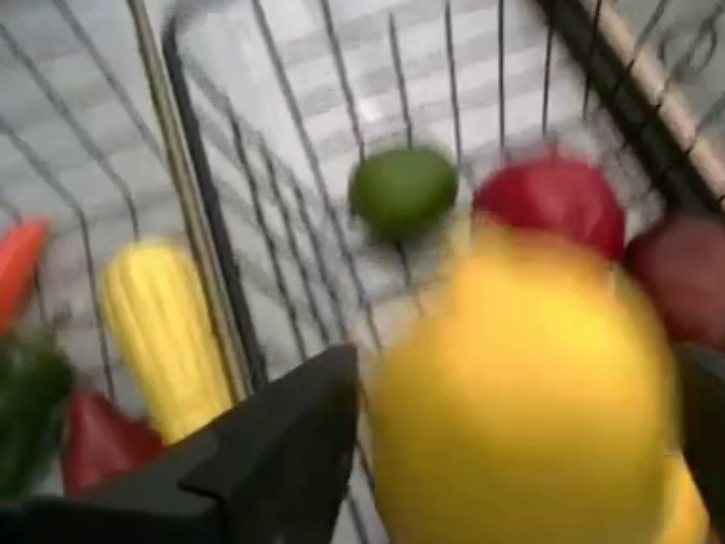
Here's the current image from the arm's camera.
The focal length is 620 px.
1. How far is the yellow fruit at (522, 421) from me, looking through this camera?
3 in
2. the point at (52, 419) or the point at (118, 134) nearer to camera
the point at (52, 419)
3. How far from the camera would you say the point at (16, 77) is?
17 in
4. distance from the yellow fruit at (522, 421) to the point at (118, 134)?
15 in
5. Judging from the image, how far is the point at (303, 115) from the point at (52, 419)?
8 in
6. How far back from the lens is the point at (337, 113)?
15 in
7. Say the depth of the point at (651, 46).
14 in
